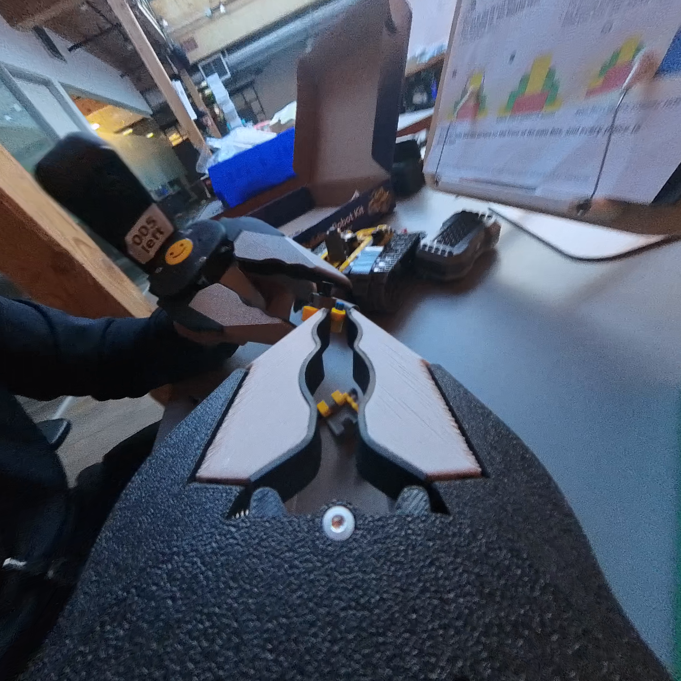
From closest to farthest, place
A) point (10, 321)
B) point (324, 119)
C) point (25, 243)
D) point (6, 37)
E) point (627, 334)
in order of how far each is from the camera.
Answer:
point (627, 334), point (10, 321), point (324, 119), point (25, 243), point (6, 37)

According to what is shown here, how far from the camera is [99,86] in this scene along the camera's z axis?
4.633m

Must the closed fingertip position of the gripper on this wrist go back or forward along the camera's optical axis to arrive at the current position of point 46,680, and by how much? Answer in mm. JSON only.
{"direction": "back", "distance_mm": 115}

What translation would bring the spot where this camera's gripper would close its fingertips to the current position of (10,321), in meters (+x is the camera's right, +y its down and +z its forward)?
(-0.365, -0.007, 0.163)

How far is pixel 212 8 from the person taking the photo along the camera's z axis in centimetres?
497.2

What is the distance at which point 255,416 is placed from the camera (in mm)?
78

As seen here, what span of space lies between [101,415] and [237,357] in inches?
76.28

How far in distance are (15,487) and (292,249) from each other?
0.351 metres

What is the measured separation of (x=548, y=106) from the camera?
248mm

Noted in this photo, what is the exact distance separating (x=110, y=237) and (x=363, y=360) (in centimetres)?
20.3

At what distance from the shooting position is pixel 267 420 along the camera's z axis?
7.6cm

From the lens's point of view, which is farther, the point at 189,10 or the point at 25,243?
the point at 189,10

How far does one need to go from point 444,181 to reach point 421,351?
0.745 feet

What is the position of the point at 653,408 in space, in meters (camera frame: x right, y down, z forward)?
(0.187, 0.041, 0.170)

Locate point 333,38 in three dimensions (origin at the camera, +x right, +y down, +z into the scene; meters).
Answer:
(-0.013, -0.581, 0.549)

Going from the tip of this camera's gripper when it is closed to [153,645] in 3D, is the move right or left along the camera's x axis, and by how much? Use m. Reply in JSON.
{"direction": "left", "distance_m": 0.025}

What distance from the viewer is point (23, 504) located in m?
0.275

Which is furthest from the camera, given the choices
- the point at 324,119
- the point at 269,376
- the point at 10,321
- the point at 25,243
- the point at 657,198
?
the point at 25,243

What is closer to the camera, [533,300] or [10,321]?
[533,300]

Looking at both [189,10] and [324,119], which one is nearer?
[324,119]

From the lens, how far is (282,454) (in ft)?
0.222

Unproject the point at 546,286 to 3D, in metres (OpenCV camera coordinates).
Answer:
(0.196, -0.051, 0.272)

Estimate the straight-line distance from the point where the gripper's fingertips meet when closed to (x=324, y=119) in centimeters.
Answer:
72.6

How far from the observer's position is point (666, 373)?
182 mm

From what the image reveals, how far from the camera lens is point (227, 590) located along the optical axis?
4.3 cm

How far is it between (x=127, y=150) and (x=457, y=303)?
6616mm
